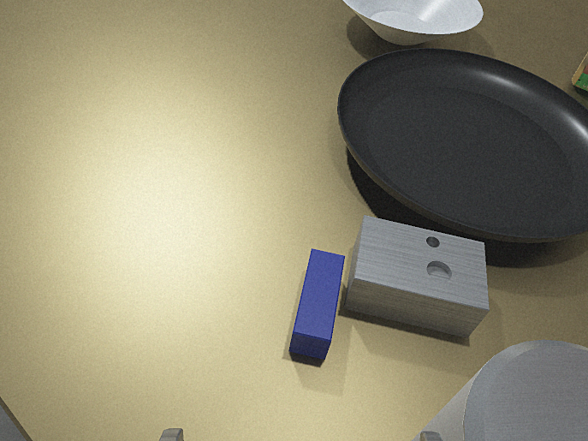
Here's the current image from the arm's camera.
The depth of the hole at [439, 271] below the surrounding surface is 4 mm.
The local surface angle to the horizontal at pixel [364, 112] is 24 deg.
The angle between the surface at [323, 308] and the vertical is 90 deg.
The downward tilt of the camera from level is 50 deg.
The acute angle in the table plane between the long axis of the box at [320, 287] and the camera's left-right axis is 78 deg.
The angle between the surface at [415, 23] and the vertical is 90 deg.
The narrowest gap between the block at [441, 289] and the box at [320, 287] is 6 mm.
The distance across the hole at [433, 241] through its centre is 8 mm.
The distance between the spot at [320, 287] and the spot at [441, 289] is 65 mm.
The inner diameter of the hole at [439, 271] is 14 mm.
